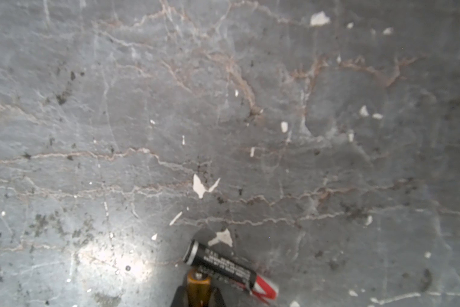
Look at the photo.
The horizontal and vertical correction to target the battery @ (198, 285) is 0.0 centimeters to the right and 1.1 centimeters up.
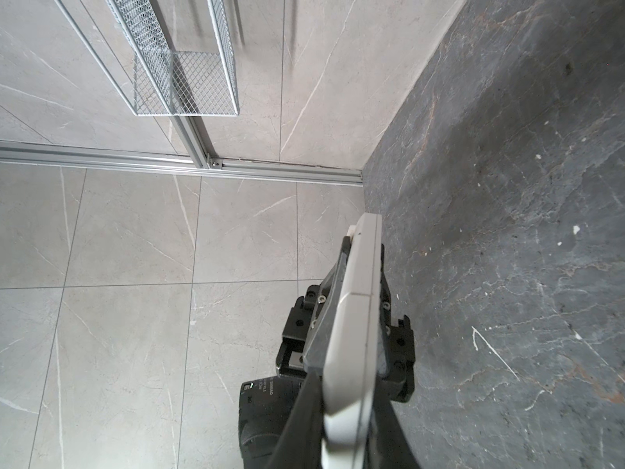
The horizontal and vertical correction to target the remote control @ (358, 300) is 0.6 centimeters to the right and 2.4 centimeters up.
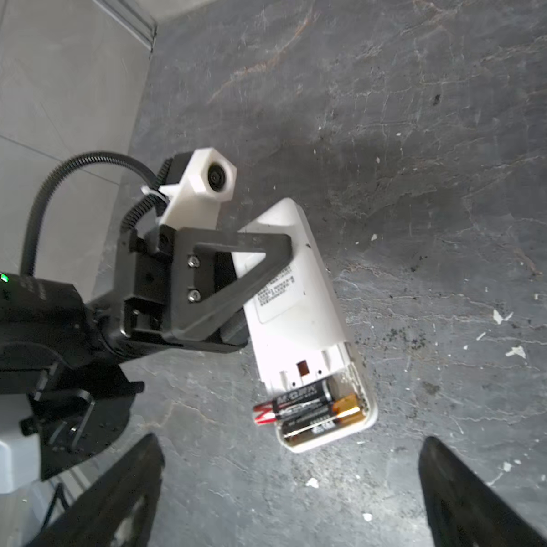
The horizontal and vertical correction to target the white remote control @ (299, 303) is 0.6 centimeters to the right and 0.1 centimeters up.
